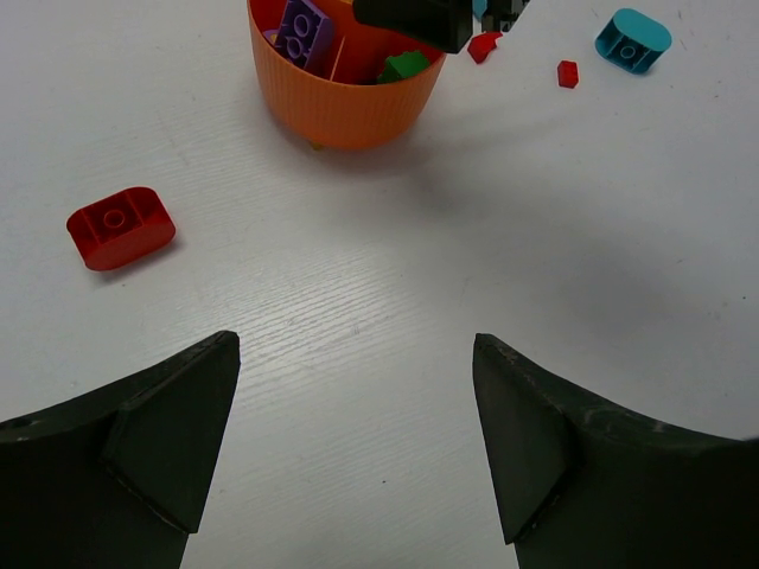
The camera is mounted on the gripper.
Prompt: With the photo rotated by one half turn, is the purple brick seen at column 306, row 30 to the right or left of the glossy red plastic lego brick seen at column 125, row 225?
Response: left

Prompt: If a cloth were dragged sideways across the view toward the right, which would be the final one it met, the glossy red plastic lego brick seen at column 125, row 225 or the purple brick seen at column 306, row 30?
Response: the purple brick

